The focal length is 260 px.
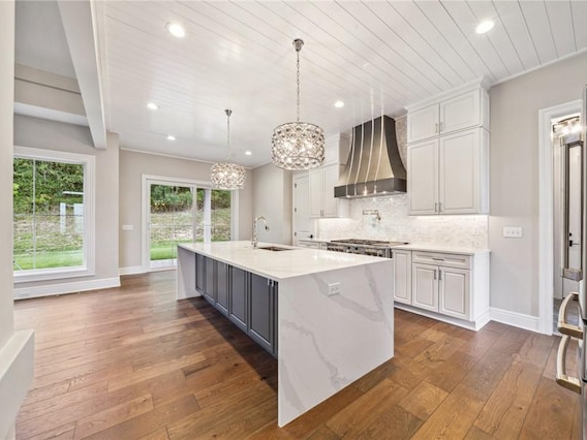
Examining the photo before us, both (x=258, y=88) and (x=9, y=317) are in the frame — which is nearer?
(x=9, y=317)

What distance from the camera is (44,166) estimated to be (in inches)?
162

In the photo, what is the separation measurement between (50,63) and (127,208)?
3.27 metres

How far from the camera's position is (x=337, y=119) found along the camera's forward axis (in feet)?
13.4

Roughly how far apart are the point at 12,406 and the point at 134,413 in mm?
1655

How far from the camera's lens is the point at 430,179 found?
10.9 ft

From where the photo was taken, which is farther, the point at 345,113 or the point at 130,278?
the point at 130,278

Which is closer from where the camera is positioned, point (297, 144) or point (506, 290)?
point (297, 144)

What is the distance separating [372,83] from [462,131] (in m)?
1.19

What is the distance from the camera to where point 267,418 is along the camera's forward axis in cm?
161

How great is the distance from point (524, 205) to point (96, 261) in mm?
6044

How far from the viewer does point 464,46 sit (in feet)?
7.81

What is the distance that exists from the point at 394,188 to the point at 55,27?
3878 millimetres

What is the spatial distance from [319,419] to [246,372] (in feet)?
2.33

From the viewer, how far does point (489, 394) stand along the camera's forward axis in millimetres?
1802

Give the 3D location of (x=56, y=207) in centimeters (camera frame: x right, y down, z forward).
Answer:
(-379, -21, 424)

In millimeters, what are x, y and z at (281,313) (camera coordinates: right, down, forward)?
(-67, 548, 1543)

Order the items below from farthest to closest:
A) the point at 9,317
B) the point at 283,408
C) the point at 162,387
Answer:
the point at 162,387, the point at 283,408, the point at 9,317

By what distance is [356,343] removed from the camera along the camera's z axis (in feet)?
6.43

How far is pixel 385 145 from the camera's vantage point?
3.85 metres

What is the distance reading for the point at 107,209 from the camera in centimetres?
448

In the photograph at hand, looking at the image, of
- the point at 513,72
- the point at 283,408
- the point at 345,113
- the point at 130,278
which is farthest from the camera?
the point at 130,278

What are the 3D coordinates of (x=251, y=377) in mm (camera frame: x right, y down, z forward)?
(-315, 1200, 2006)
